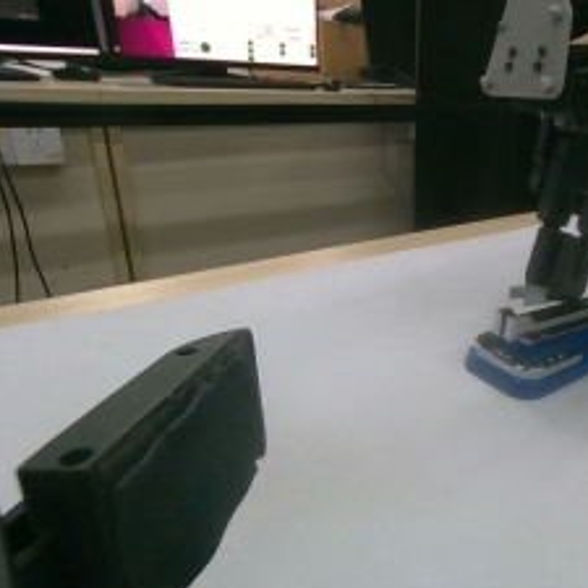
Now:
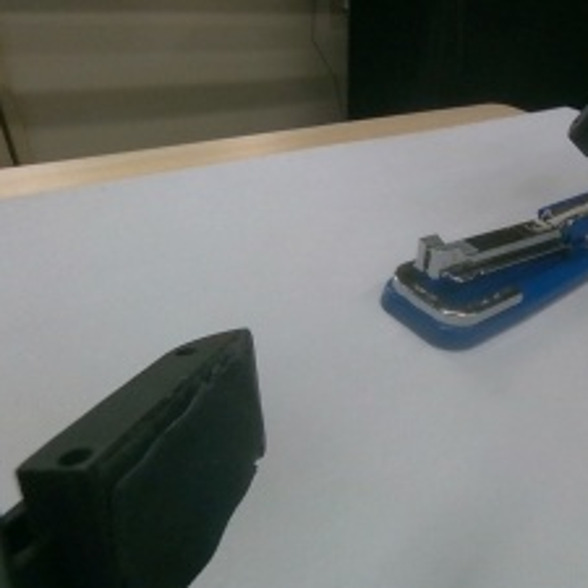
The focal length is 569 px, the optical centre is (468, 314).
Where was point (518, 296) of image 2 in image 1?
[579, 356]
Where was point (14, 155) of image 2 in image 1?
[132, 276]
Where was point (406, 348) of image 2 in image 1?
[488, 398]
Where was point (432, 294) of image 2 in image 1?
[507, 354]
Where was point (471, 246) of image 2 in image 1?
[538, 316]
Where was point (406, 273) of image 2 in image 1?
[486, 339]
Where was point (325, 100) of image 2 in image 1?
[393, 217]
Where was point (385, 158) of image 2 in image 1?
[459, 257]
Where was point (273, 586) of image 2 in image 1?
[401, 556]
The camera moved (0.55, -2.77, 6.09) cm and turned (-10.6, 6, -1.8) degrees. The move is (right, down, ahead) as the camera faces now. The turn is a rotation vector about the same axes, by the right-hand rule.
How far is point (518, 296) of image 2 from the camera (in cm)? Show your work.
In image 1: (579, 356)
Lens distortion: small
Corrected for the turn = (579, 356) rotated by (10.6, -6, 1.8) degrees = (519, 253)
Disparity in y = 253 − 296 = -43 px
Pixels from centre = 253 − 314 = -61 px
Depth = (focal length × move down − pixels from centre × move ahead) ÷ disparity = (569 × (-2.77) − (-61) × 6.09) ÷ (-43) = (-1576.13 − (-371.49)) ÷ (-43) = -1204.64 ÷ (-43) = 28.0 cm
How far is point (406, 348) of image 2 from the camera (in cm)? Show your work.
In image 1: (488, 398)
Lens distortion: small
Corrected for the turn = (488, 398) rotated by (10.6, -6, 1.8) degrees = (427, 292)
Disparity in y = 292 − 348 = -56 px
Pixels from centre = 292 − 314 = -22 px
Depth = (focal length × move down − pixels from centre × move ahead) ÷ disparity = (569 × (-2.77) − (-22) × 6.09) ÷ (-56) = (-1576.13 − (-133.98)) ÷ (-56) = -1442.15 ÷ (-56) = 25.8 cm
